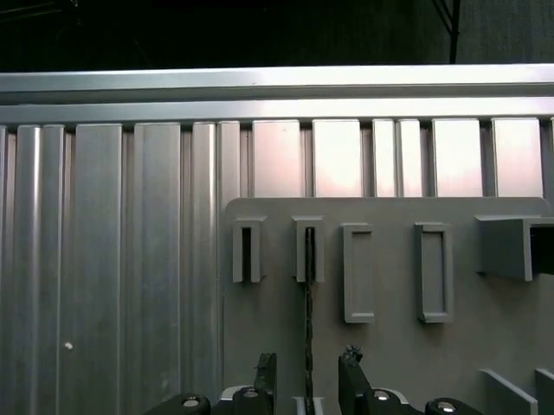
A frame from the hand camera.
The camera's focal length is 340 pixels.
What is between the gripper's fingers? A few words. A thin, dark, upright strip
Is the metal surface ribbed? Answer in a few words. Yes, it's ribbed.
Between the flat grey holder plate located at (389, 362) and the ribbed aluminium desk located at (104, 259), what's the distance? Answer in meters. 0.195 m
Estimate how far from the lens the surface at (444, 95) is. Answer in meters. 0.229 m
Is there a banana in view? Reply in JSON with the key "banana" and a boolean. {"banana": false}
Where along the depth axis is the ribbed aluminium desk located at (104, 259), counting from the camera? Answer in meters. 0.224 m
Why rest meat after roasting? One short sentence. Resting lets the juices settle so the meat stays moist when cut.
